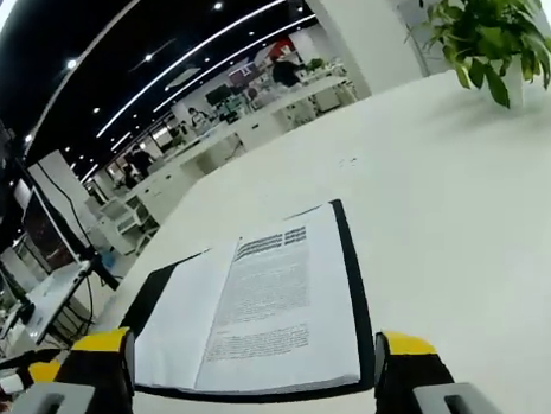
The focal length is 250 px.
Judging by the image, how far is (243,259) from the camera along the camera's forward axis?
1.332 ft

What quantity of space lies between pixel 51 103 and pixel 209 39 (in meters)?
3.252

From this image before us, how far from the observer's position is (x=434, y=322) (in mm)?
180

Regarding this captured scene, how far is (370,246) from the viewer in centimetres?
30.6

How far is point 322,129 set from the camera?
0.867 m

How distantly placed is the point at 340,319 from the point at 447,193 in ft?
0.788

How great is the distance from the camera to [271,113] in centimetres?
234.5

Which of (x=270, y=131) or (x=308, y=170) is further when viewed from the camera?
(x=270, y=131)

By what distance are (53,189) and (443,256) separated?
4.925m

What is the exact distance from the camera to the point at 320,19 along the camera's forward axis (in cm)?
235.6

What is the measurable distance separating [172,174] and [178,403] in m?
2.633

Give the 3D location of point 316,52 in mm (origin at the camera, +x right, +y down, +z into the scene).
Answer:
(1191, -4095, 5693)

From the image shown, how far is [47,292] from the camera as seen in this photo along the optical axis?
497mm

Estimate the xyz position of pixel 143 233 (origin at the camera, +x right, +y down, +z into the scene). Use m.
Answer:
(-1.790, 0.337, 3.071)

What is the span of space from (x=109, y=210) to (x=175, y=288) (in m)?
3.155

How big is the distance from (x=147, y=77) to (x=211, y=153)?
2683 mm

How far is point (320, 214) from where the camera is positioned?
414 mm

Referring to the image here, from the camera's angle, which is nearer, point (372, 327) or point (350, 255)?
point (372, 327)

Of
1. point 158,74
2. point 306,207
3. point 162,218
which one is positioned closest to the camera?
point 306,207

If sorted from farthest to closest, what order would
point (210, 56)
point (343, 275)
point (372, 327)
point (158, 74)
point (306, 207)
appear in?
point (210, 56), point (158, 74), point (306, 207), point (343, 275), point (372, 327)

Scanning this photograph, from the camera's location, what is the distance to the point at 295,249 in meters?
0.363

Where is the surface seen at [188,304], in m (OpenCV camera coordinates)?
(-0.142, 0.161, 0.375)

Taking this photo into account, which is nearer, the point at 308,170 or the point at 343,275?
the point at 343,275
